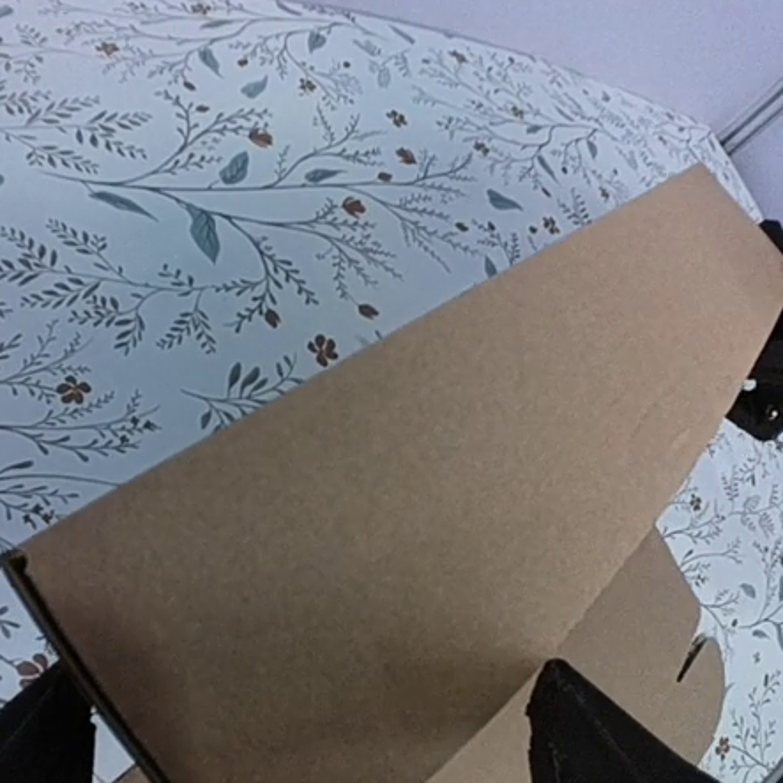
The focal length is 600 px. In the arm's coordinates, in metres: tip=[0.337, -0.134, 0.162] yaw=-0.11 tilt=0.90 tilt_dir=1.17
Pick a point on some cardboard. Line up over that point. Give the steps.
Cardboard: at (311, 612)
Where the gripper would land: (311, 702)
Error right in the image ≈ -0.005 m
Error up in the image ≈ 0.015 m
Image right, in the arm's axes = (cos(yaw), sin(yaw)) = (cos(-0.11), sin(-0.11)) = (0.994, -0.110)
Image up, in the arm's axes = (-sin(yaw), cos(yaw)) = (0.110, 0.994)
Move = error right × image right + error up × image up = -0.005 × (0.994, -0.110) + 0.015 × (0.110, 0.994) = (-0.003, 0.015) m
Target = tip + move = (0.337, -0.134) + (-0.003, 0.015) = (0.334, -0.119) m
Length of the move = √((-0.003)² + 0.015²) = 0.015 m
Lined up before the move (within 0.02 m)? 0.015 < 0.02, so yes
